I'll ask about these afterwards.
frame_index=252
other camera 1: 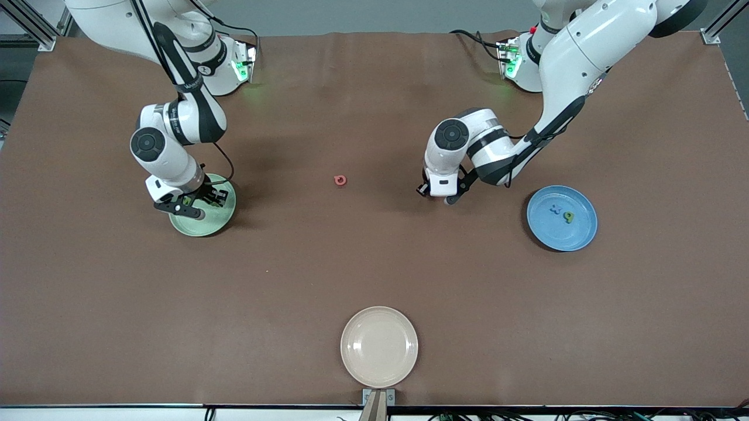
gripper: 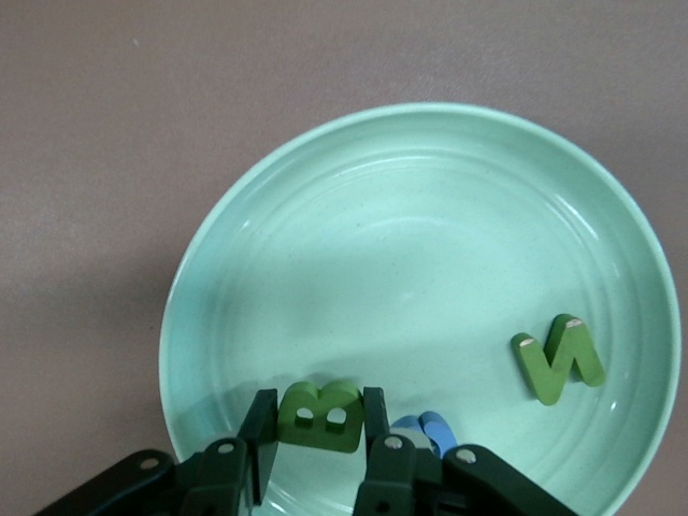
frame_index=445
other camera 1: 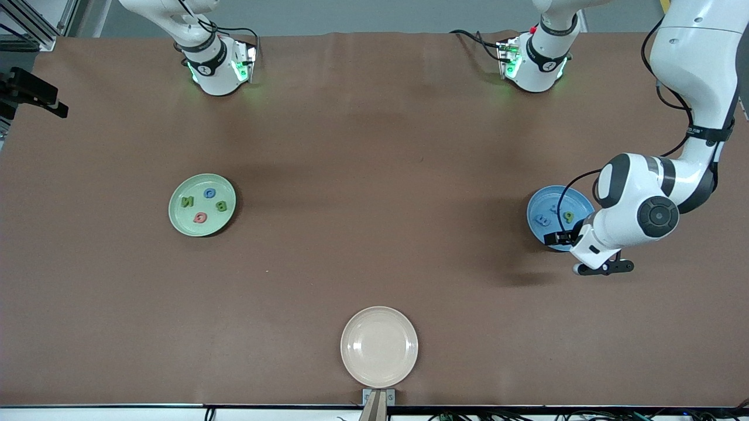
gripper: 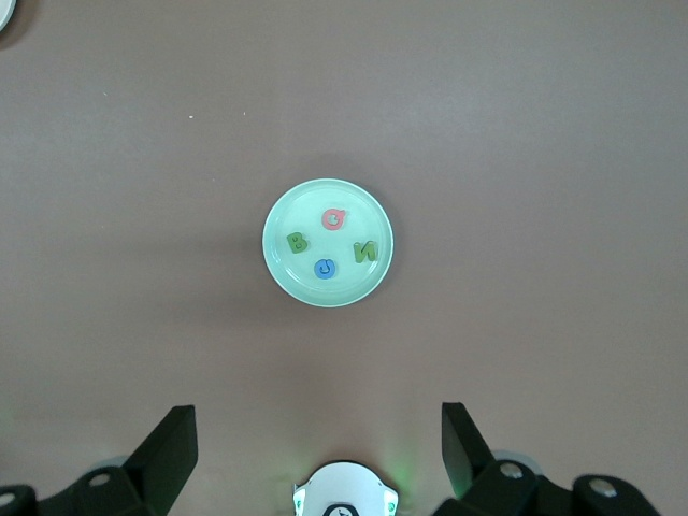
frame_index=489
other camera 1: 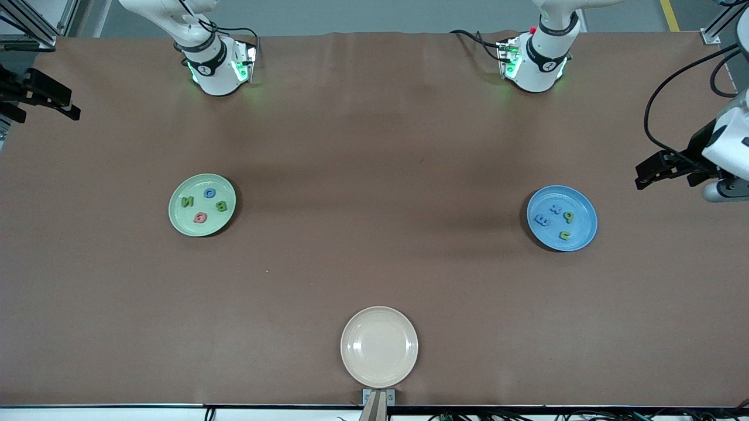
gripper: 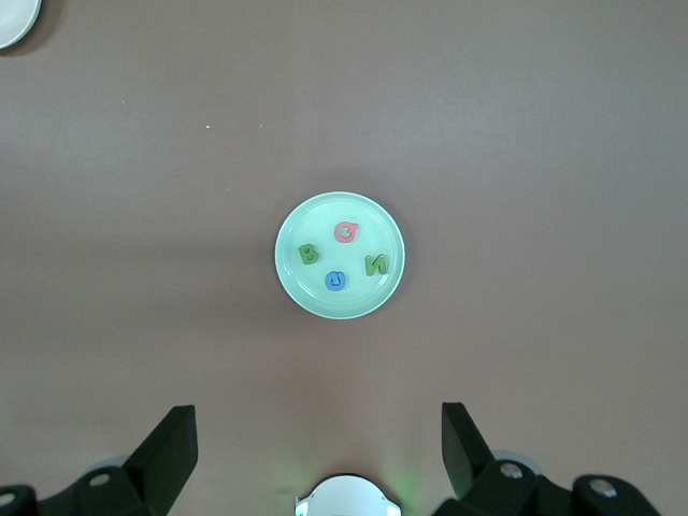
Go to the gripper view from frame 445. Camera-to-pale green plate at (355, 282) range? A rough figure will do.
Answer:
About 0.66 meters.
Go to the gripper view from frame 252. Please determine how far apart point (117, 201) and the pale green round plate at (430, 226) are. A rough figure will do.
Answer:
About 0.13 meters.
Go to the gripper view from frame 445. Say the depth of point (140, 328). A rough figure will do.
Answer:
About 0.70 meters.
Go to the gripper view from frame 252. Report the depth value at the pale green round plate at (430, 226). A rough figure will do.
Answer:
About 0.17 meters.
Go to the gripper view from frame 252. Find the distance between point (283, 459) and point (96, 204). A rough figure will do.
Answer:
About 0.13 meters.
